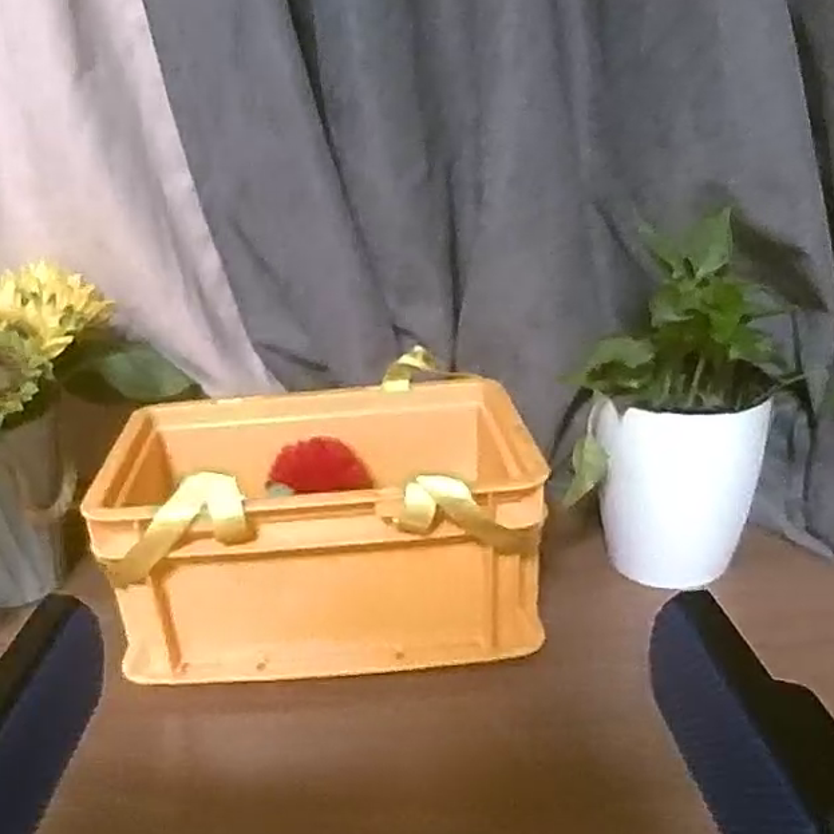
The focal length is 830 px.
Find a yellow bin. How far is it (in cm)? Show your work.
Position in the image: (230, 578)
Edges: (94, 553), (543, 514)
Size in pixels = sqrt((543 - 94)**2 + (553 - 514)**2) = 451 px
True size ~ 27.4 cm
Distance from the camera = focal length * true size / size in pixels = 830 * 27.4 / 451 = 50.4 cm
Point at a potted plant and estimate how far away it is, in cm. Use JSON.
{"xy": [684, 391], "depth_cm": 54.7}
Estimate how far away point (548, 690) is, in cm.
48.9
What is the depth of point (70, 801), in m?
0.413
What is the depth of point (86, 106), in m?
0.617
